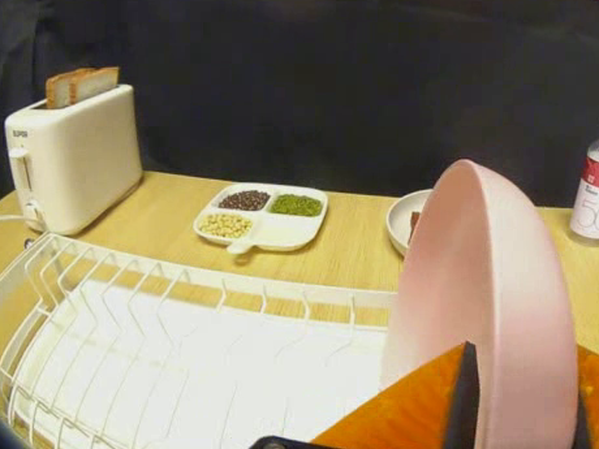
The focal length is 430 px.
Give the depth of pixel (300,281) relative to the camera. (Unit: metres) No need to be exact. Around 0.43 m.
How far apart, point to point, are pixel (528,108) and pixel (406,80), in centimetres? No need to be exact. About 20 cm.
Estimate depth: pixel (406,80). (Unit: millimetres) Approximately 594 mm.
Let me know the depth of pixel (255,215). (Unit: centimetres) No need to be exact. It's 53 cm away.
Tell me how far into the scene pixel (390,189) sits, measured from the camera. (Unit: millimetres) Maybe 691 mm.
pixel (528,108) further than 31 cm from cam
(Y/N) Y
